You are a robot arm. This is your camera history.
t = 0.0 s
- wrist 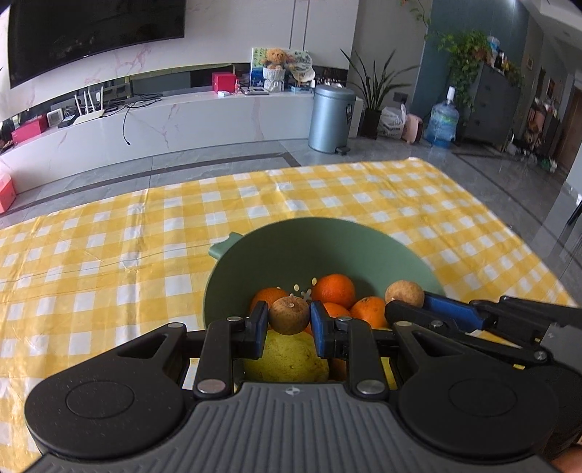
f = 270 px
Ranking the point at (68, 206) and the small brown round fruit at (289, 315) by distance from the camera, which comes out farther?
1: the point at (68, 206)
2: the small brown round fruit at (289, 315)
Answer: 1
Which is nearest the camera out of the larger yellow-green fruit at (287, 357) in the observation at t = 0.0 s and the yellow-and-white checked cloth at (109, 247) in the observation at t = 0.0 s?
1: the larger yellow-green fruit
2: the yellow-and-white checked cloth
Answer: 1
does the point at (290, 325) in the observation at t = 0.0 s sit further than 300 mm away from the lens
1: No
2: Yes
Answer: 1
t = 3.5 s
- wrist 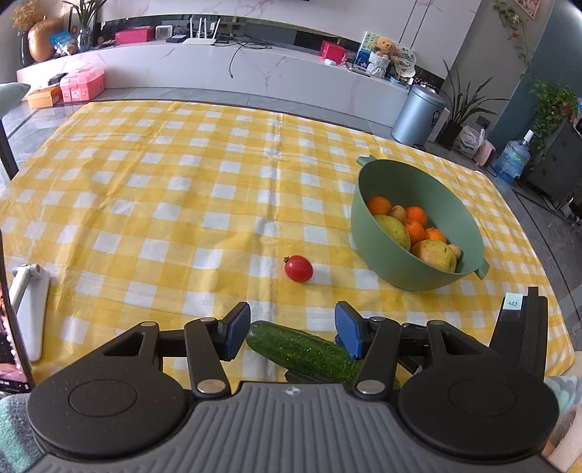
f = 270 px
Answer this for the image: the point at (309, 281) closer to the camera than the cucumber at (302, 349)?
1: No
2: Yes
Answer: 1
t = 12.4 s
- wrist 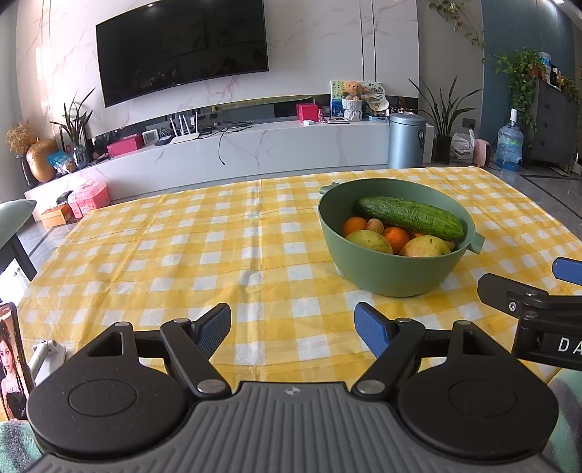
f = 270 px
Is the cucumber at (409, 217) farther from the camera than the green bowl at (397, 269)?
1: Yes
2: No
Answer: 1
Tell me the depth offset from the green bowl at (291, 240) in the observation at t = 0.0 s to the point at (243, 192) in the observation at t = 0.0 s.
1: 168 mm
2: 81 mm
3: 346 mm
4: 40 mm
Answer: 1
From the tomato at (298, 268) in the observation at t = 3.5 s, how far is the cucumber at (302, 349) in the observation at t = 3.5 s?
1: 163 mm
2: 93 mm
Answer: 2
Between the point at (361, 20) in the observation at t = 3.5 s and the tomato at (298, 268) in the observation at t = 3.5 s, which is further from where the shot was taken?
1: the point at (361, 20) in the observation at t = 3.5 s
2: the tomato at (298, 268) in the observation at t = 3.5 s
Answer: 1
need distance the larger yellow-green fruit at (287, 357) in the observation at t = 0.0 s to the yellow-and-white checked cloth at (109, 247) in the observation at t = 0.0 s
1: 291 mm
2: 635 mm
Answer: 1
